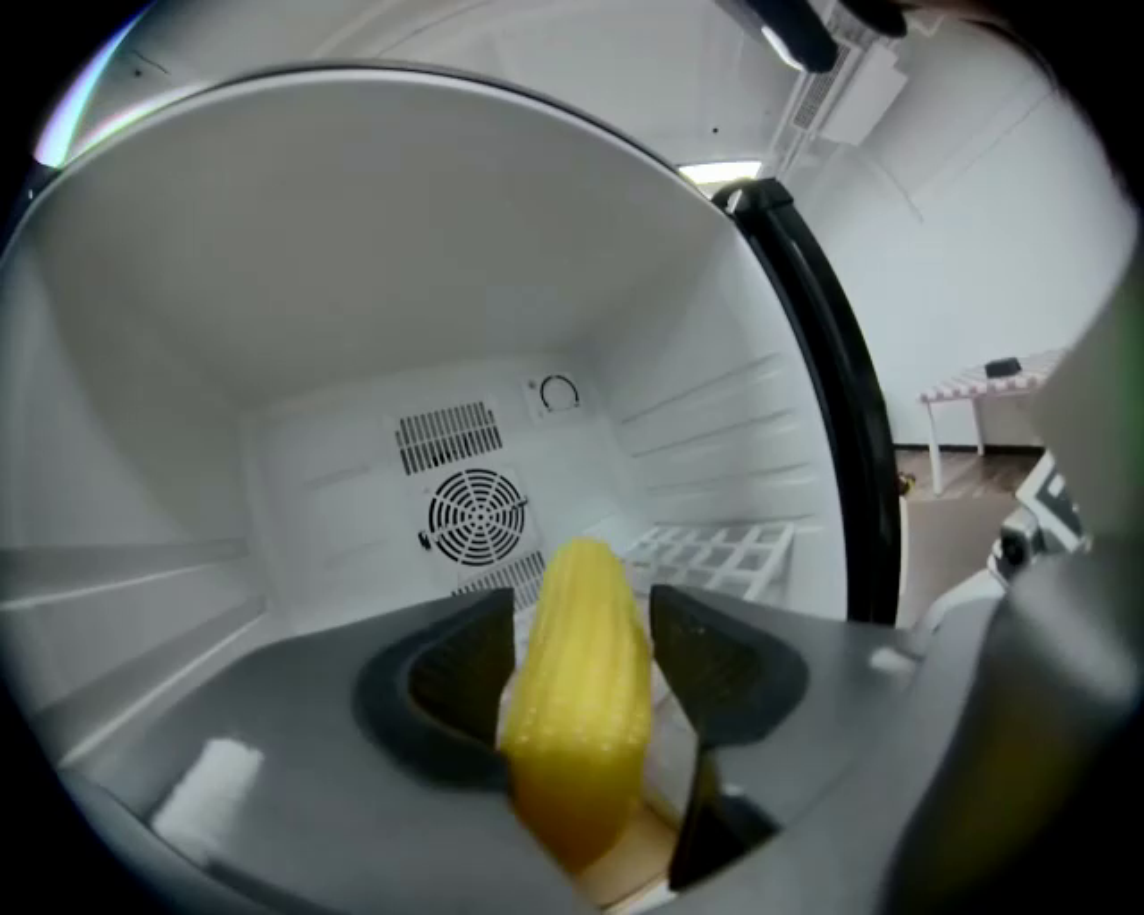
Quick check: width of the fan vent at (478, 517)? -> 3.4 inches
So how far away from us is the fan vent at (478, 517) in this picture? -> 8.9 inches
